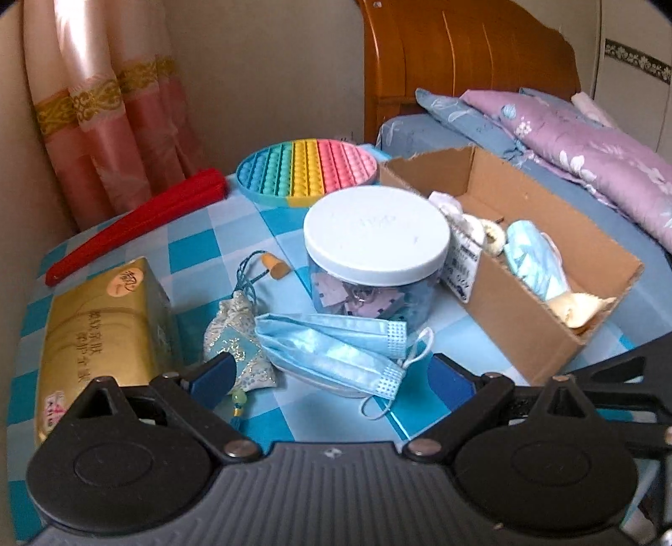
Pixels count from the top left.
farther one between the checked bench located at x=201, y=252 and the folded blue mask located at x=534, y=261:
checked bench
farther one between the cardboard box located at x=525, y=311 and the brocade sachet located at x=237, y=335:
brocade sachet
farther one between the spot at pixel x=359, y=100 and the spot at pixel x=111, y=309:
spot at pixel x=359, y=100
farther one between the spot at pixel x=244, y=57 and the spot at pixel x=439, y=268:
spot at pixel x=244, y=57
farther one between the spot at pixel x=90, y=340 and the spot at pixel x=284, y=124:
spot at pixel x=284, y=124
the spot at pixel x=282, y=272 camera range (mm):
270
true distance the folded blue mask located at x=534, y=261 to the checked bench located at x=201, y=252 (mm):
312
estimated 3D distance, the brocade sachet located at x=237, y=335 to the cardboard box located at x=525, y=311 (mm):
187
